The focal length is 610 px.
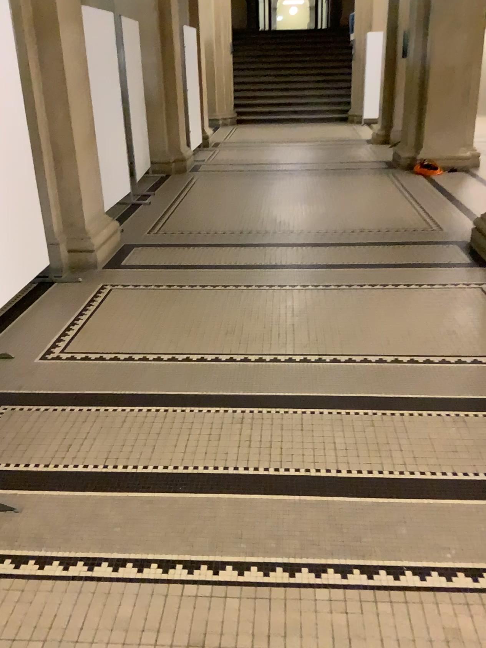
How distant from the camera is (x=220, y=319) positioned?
3894 millimetres

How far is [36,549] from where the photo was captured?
6.78 ft

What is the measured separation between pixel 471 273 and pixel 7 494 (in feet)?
11.5

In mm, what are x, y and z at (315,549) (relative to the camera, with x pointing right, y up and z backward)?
(239, -740, -2033)

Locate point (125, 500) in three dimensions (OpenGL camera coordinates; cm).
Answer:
(-43, -65, -229)

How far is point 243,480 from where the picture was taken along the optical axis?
2.38 meters

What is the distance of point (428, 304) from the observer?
3983mm

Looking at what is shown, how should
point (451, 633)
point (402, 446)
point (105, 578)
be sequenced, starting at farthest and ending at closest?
point (402, 446), point (105, 578), point (451, 633)

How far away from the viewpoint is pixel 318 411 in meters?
2.83

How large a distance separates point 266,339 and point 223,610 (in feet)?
6.31

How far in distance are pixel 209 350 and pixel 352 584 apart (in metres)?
1.79

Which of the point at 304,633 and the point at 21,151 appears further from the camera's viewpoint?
the point at 21,151

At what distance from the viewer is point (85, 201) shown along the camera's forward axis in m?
4.75

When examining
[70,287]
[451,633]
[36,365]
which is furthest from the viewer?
[70,287]

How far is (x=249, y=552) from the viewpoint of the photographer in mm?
2028

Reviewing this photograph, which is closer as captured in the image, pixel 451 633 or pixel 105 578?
pixel 451 633

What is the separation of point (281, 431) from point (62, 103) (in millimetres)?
3111

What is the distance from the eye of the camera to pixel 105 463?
98.6 inches

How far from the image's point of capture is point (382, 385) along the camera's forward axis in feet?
9.92

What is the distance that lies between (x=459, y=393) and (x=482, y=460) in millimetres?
530

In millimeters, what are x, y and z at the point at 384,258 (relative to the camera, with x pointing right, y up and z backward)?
(1133, 522, -4880)

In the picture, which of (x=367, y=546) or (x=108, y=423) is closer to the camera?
(x=367, y=546)

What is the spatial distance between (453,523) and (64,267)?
11.5 ft
